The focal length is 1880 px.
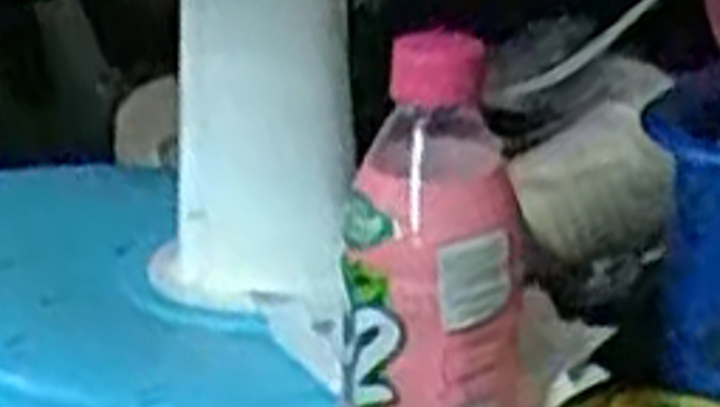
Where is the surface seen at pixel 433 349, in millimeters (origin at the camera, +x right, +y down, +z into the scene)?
(24, 48, 620)

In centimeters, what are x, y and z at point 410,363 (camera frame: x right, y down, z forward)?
(1.7, 5.3, 62.4)

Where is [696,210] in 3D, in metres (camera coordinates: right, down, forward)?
(0.122, 0.003, 0.693)

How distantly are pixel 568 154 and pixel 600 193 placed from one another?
0.02 m

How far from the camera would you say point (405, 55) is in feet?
1.98

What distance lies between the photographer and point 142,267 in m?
0.80

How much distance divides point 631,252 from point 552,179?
1.81 inches

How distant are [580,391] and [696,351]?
51 mm

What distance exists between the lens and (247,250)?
0.82 metres

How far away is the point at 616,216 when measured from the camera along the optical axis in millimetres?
816

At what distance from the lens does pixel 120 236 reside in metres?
0.82

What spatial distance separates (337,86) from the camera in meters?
0.83

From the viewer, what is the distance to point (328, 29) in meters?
0.79

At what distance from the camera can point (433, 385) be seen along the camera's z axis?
62.8cm

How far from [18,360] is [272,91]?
0.15m

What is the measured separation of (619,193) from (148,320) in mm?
210

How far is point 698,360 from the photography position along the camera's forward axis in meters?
0.69

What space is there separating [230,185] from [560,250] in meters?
0.14
